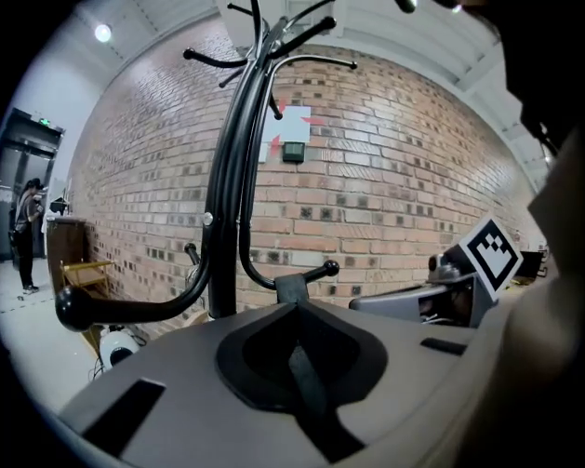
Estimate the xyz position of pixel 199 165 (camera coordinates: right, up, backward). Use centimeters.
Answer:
(-43.0, 31.8, -54.4)

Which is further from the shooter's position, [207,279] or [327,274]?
[327,274]

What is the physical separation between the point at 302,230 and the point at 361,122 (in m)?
0.583

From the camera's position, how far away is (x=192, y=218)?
0.543 meters

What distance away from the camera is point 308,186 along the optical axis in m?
0.524

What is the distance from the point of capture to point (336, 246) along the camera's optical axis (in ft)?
1.704

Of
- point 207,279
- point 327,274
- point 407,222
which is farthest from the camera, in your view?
point 407,222

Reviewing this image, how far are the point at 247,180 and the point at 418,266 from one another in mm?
746

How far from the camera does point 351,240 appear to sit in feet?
1.697

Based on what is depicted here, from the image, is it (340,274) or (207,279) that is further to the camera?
(340,274)

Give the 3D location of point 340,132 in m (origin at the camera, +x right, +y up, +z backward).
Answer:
(0.210, 0.447, -0.518)

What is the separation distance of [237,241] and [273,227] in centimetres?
38.4

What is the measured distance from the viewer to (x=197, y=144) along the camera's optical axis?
54.5 cm

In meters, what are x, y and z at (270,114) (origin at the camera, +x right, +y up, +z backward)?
(-0.106, 0.550, -0.529)

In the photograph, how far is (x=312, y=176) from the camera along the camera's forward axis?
523mm

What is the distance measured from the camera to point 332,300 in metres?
0.518

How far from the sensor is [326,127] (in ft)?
1.707

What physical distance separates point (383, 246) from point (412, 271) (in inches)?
8.08

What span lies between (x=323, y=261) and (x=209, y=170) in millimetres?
621

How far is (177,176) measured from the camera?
549 millimetres

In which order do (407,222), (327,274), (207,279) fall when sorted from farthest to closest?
(407,222) → (327,274) → (207,279)

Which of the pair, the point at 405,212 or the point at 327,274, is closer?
the point at 327,274

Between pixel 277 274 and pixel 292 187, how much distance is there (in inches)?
13.39
